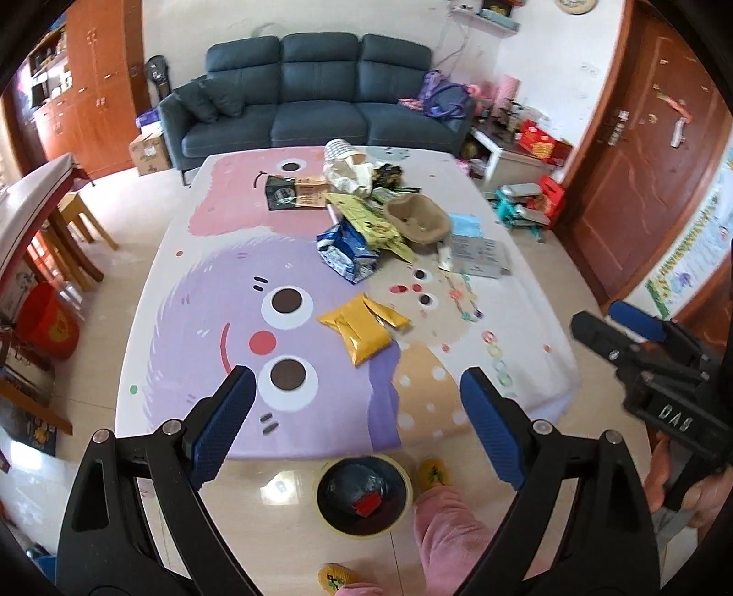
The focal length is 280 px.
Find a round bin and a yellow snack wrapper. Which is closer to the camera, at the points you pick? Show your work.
Round bin: at (395, 495), depth: about 63.7 cm
Yellow snack wrapper: at (355, 321), depth: about 33.1 cm
Compare the depths: 33.1 < 63.7
Closer: yellow snack wrapper
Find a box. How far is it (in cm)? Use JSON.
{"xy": [149, 151], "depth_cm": 160.4}
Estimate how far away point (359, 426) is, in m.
0.27
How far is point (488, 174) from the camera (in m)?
1.73
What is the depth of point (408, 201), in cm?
45.5
